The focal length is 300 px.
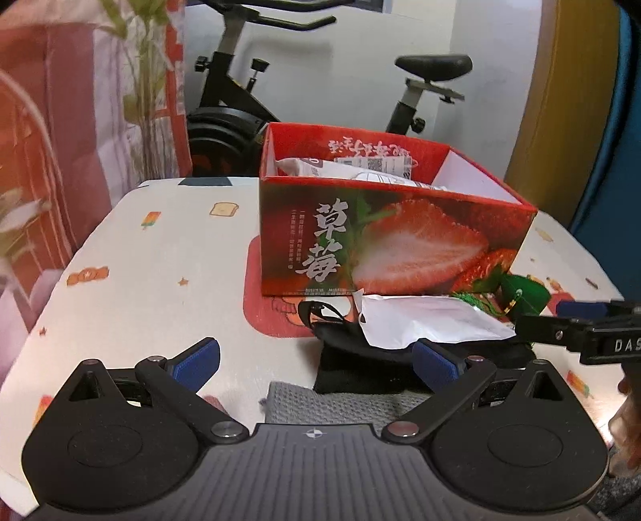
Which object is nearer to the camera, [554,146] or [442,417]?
[442,417]

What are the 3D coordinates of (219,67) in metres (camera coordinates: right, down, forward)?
(-0.278, -0.592, 0.696)

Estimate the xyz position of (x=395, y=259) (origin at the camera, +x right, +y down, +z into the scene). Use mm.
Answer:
(81, -11, 294)

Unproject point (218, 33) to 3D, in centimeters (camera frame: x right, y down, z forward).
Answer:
(-36.0, -88.3, 81.3)

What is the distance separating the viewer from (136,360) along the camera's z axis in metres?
0.23

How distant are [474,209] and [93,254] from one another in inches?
18.18

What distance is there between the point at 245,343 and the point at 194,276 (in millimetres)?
110

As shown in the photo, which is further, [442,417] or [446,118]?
[446,118]

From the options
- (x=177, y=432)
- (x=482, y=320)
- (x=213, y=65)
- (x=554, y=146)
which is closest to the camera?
(x=177, y=432)

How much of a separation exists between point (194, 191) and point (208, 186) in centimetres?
3.2

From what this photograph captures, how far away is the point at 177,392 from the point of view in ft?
0.24

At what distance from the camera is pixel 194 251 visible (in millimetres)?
354

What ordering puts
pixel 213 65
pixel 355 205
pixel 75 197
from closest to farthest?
pixel 355 205, pixel 75 197, pixel 213 65

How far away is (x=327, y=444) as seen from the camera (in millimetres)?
56

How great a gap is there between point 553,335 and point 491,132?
33.45 inches

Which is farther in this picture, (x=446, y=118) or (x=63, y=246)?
(x=446, y=118)

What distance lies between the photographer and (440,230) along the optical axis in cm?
27.6

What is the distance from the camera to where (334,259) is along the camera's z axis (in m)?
0.29

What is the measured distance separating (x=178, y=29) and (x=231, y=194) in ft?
1.60

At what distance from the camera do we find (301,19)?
2.695 ft

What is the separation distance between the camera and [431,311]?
296 mm

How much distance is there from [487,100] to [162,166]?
96.0cm

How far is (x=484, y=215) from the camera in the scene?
0.27 m
